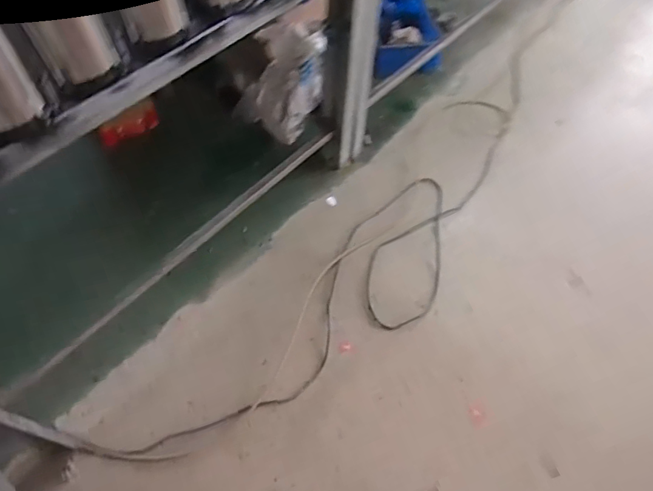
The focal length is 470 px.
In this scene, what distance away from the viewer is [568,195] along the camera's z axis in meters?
1.834

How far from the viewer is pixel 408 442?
1251mm

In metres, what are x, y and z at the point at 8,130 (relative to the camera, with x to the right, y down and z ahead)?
(-0.481, -0.173, 0.709)

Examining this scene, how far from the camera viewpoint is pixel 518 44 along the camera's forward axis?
212.6 centimetres

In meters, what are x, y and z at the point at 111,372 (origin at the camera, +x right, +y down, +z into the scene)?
(-0.591, 0.350, 1.292)

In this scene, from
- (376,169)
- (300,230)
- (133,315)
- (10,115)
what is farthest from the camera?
(376,169)

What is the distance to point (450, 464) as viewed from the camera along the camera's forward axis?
122.4 cm

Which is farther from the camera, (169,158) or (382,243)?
(169,158)

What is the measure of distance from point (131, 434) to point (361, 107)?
1175 millimetres

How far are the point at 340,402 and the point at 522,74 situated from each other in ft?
5.638

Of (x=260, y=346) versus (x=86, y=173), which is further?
(x=86, y=173)

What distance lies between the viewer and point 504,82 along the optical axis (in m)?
2.015

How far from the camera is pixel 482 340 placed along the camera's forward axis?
1.324m

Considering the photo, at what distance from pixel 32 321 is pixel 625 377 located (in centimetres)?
180.6

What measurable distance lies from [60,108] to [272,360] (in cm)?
86.8

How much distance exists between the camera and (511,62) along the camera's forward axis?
2.080 meters

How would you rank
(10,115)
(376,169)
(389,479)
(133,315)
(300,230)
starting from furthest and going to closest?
(376,169) > (300,230) > (133,315) > (389,479) > (10,115)

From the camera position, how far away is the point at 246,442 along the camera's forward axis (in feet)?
4.077

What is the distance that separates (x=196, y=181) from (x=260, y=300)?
0.661 metres

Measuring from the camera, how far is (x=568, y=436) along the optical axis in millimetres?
1194

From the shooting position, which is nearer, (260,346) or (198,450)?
(198,450)

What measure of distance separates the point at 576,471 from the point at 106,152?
1.718 m

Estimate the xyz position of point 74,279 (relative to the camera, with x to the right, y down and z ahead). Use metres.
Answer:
(-0.844, 0.113, 1.574)
